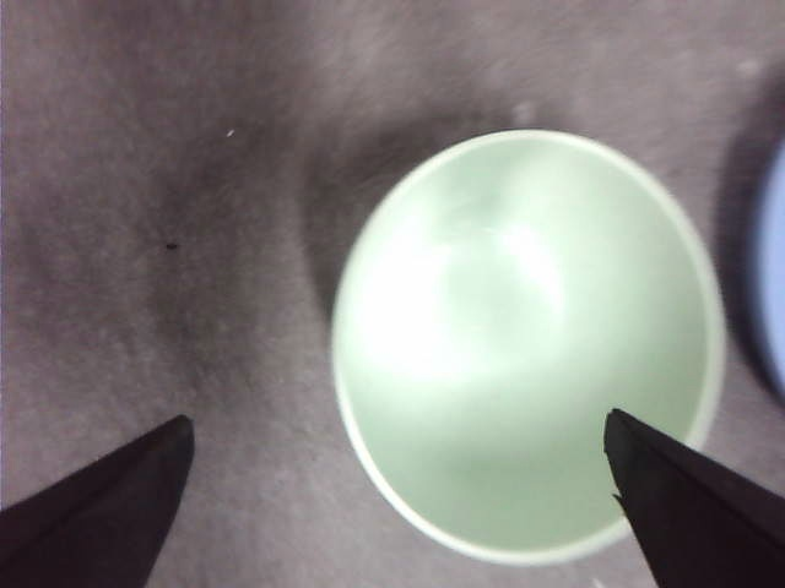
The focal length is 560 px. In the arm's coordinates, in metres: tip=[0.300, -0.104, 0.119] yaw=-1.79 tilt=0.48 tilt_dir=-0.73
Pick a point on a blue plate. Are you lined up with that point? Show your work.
Blue plate: pixel (767, 229)
Spot straight below the gripper: (364, 399)
Offset right in the picture ≈ 0.184 m
Offset up in the picture ≈ 0.065 m
Picture right, in the arm's axes = (cos(yaw), sin(yaw)) = (cos(-1.79), sin(-1.79)) = (-0.217, -0.976)
Picture up, in the arm's axes = (-sin(yaw), cos(yaw)) = (0.976, -0.217)
Move = offset right × picture right + offset up × picture up = 0.184 × (-0.217, -0.976) + 0.065 × (0.976, -0.217) = (0.024, -0.194) m
New position = tip + move = (0.300, -0.104) + (0.024, -0.194) = (0.324, -0.298) m
Distance to move = √(0.024² + (-0.194)²) = 0.195 m
Lined up (within 0.02 m)? 0.195 ≥ 0.02, so no
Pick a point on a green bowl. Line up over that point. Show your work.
Green bowl: pixel (528, 293)
Spot straight below the gripper: (364, 399)
Offset right in the picture ≈ 0.079 m
Offset up in the picture ≈ 0.037 m
Picture right, in the arm's axes = (cos(yaw), sin(yaw)) = (cos(-1.79), sin(-1.79)) = (-0.217, -0.976)
Picture up, in the arm's axes = (-sin(yaw), cos(yaw)) = (0.976, -0.217)
Move = offset right × picture right + offset up × picture up = 0.079 × (-0.217, -0.976) + 0.037 × (0.976, -0.217) = (0.019, -0.085) m
New position = tip + move = (0.300, -0.104) + (0.019, -0.085) = (0.319, -0.189) m
Distance to move = √(0.019² + (-0.085)²) = 0.087 m
Lined up before the move (within 0.02 m)? 0.087 ≥ 0.02, so no
